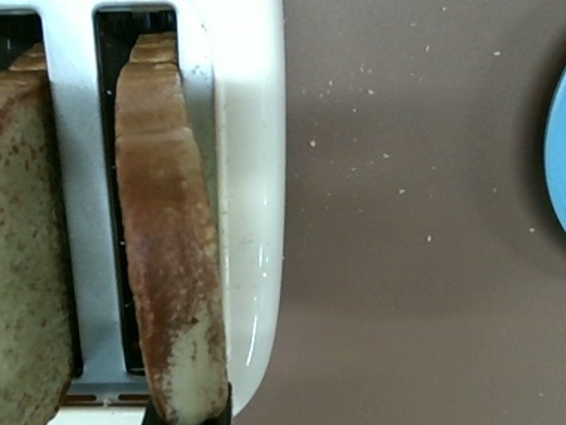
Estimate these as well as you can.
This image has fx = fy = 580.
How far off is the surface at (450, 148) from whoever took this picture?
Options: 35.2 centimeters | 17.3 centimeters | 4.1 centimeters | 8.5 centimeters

35.2 centimeters

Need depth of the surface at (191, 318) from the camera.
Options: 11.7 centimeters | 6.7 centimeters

11.7 centimeters

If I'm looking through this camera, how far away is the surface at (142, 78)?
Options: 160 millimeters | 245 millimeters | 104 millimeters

160 millimeters

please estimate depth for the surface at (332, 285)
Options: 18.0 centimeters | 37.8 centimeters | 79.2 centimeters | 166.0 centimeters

37.8 centimeters

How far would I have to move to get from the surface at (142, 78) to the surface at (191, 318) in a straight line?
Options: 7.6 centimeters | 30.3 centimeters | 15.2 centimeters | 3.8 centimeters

7.6 centimeters

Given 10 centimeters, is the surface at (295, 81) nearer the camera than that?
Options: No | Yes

No

